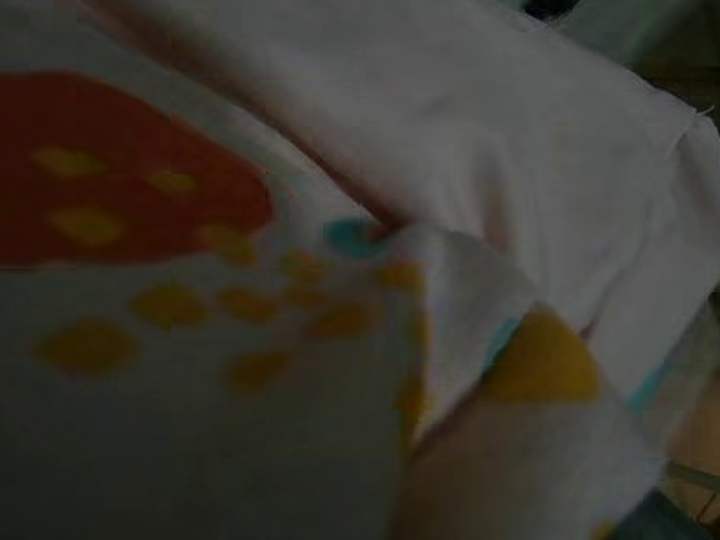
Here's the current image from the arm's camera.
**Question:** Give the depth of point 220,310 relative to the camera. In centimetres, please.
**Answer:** 8.2

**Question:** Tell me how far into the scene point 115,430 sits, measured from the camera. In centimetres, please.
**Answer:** 6.5

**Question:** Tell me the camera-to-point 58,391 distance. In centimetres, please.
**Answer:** 6.7

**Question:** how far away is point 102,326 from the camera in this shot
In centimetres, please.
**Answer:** 7.4

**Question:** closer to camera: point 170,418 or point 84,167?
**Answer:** point 170,418

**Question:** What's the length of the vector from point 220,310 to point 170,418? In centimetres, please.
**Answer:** 1.8

